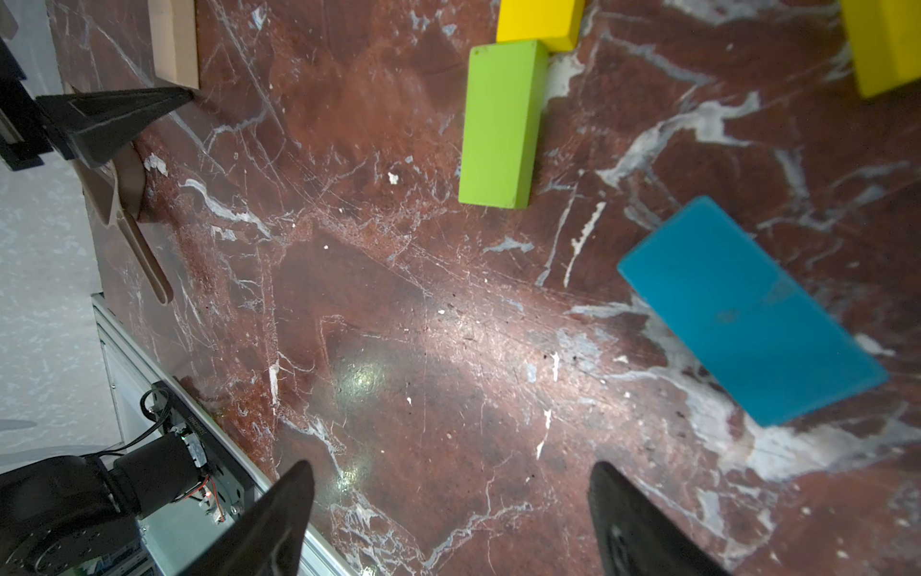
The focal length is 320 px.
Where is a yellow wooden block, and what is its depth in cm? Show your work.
Pixel: (537, 20)
Edges: (498, 26), (579, 26)
Apparent size = 579 - 498 = 81 px
Real size ≈ 2.6 cm
Distance = focal length × real size / apparent size = 320 × 2.6 / 81 = 10.3 cm
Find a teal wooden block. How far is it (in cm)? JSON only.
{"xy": [747, 310], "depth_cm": 9.2}
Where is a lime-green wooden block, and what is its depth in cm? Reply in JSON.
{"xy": [500, 125], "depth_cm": 11.6}
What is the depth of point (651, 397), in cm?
12.1
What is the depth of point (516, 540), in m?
0.17
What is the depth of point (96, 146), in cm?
19.0
